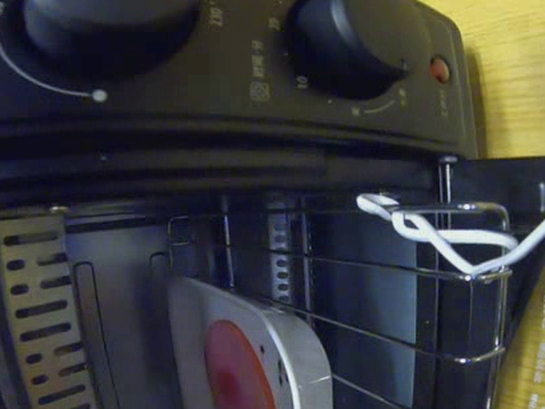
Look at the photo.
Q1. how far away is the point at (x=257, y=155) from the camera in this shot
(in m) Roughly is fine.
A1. About 0.11 m.

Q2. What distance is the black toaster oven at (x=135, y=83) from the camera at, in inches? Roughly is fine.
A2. About 3 in.

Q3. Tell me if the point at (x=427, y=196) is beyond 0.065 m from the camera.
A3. Yes.

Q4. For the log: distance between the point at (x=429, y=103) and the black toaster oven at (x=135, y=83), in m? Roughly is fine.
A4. About 0.09 m.

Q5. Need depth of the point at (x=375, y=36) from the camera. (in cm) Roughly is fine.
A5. About 10 cm.

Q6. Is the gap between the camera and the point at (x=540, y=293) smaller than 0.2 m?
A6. Yes.

